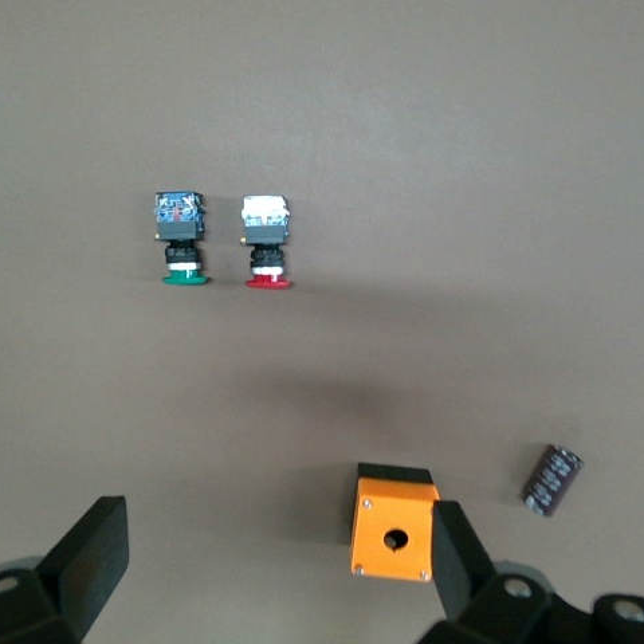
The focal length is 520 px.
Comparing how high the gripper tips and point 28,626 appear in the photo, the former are higher.
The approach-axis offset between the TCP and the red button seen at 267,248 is 29.4 cm.
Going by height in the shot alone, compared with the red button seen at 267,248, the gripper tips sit lower.
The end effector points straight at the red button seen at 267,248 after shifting 3.0 cm to the left and 9.1 cm up.
